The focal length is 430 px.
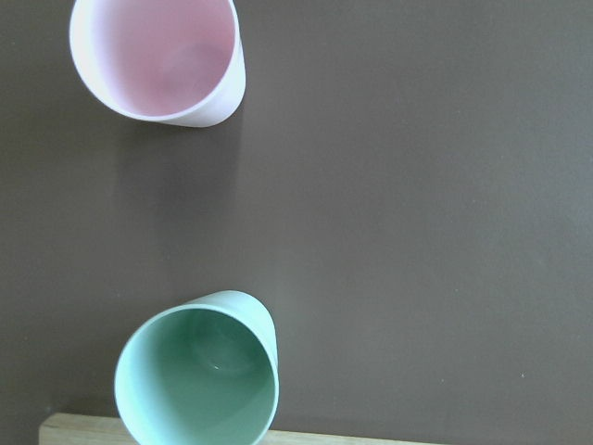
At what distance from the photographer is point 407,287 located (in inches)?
10.71

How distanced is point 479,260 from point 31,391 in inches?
12.07

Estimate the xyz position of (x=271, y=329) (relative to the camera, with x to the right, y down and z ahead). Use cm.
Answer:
(-1.6, 6.6, 26.1)

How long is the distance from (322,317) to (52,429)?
7.31 inches

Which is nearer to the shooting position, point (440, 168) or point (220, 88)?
point (220, 88)

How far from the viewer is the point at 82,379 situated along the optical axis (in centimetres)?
28.4

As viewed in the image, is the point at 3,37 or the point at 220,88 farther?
the point at 3,37

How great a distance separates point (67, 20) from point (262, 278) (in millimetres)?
208

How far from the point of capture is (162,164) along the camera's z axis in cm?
27.5

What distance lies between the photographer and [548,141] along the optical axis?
0.866 feet

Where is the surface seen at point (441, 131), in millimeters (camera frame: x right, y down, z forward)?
(89, -56, 267)

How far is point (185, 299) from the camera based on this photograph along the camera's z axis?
279 millimetres

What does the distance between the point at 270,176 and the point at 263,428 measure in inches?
5.73

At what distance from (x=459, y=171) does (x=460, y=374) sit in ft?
0.423

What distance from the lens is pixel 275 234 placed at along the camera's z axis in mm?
274

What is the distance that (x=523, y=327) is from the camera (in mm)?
270

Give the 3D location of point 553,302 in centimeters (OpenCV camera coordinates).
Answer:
(16.1, 5.1, 26.9)

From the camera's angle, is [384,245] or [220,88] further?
[384,245]

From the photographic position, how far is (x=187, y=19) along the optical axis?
0.247 meters

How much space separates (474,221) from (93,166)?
24.6 cm

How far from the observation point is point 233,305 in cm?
22.1
